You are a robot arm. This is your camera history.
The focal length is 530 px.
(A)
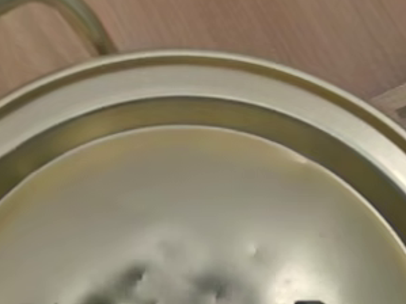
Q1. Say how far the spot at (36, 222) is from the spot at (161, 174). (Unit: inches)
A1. I'd say 1.3 inches.

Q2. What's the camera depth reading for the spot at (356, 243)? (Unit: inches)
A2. It's about 5.4 inches away.

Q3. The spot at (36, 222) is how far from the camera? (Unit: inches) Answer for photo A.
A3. About 5.2 inches from the camera.

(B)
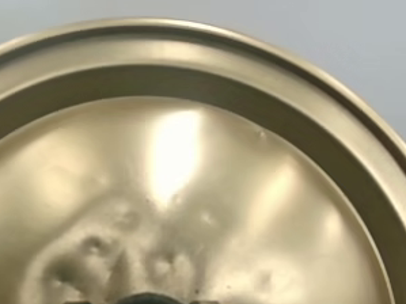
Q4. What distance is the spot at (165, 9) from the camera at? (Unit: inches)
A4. Its depth is about 17.5 inches.

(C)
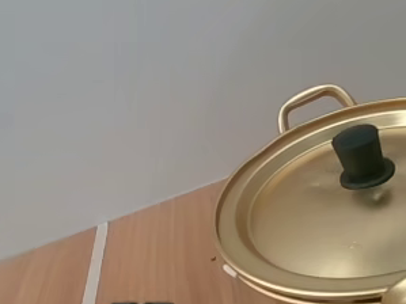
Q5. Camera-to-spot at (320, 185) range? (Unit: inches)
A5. 11.1 inches from the camera.

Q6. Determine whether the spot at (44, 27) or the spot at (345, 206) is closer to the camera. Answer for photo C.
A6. The spot at (345, 206) is nearer the lens.

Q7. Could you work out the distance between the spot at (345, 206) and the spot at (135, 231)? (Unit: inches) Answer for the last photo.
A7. Straight line: 10.1 inches.

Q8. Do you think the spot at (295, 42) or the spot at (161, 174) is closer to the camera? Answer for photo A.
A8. Looks like the spot at (161, 174).

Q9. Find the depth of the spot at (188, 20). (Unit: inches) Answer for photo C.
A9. About 17.0 inches from the camera.

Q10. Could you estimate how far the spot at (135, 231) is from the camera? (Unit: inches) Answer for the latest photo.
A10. 18.6 inches or so.

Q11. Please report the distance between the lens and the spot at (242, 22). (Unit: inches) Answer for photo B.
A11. That's 17.5 inches.

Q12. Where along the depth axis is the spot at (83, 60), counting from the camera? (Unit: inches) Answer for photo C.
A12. The spot at (83, 60) sits about 17.4 inches away.

